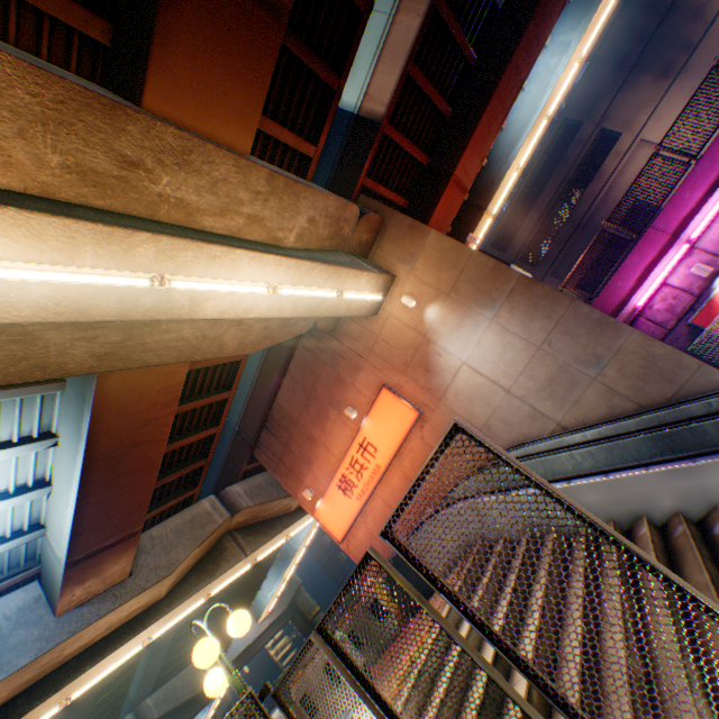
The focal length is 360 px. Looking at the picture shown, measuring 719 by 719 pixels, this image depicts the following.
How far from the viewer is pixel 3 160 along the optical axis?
421 cm

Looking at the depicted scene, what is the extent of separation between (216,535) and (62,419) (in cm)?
935

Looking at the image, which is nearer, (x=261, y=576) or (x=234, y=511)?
(x=234, y=511)

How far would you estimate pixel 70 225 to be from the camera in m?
4.52

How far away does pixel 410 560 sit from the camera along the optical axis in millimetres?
2709

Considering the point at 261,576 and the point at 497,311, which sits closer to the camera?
the point at 497,311

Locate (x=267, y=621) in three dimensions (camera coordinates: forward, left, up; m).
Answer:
(33.41, 8.51, -24.38)

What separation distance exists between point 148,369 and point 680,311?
50.8ft

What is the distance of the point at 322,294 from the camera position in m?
9.19

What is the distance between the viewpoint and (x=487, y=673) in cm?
249

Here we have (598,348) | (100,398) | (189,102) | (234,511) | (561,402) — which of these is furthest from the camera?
(234,511)

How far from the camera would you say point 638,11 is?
26.4 meters

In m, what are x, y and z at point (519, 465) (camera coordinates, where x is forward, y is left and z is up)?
(2.19, -0.98, -0.65)

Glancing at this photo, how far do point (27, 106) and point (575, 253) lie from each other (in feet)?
114

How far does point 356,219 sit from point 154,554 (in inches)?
555

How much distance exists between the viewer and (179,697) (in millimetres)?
26656

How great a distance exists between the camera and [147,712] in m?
25.3

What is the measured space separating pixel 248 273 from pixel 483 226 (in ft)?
53.5

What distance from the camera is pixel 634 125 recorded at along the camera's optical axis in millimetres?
27219

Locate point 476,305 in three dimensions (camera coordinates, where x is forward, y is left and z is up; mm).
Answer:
(10664, -3482, 1616)

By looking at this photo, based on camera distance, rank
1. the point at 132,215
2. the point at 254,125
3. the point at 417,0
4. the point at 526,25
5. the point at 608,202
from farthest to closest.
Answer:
1. the point at 608,202
2. the point at 526,25
3. the point at 417,0
4. the point at 254,125
5. the point at 132,215

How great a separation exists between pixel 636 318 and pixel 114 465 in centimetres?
1636

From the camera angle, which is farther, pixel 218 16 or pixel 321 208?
pixel 321 208
